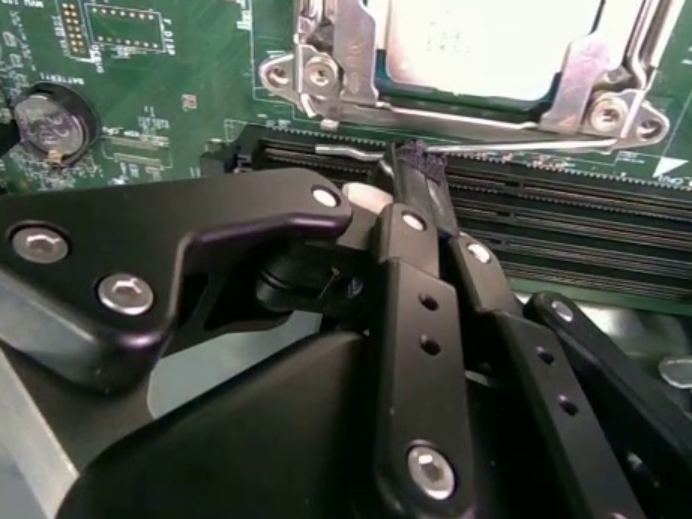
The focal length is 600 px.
Give me the range from the camera to the cpu cover at (330, 3).
13.0 centimeters
For my depth test, please say which of pixel (689, 228) and pixel (439, 12) is the farther object.
pixel (689, 228)
Any idea how far pixel (308, 15) is from the cpu cover at (330, 3)?
0.6 centimeters
Please determine how far apart pixel (165, 140) and pixel (318, 383) are.
11.6 centimeters
Can you tell how far pixel (318, 383) is from the camera?
8.0 centimeters
Now determine: pixel (165, 140) or pixel (186, 311), which is farther from the camera?
pixel (165, 140)
How far does pixel (308, 15) lie from the point of view of this shot?
13.2 centimeters
Give me the direct distance from pixel (439, 12) to pixel (689, 228).
9.2 centimeters
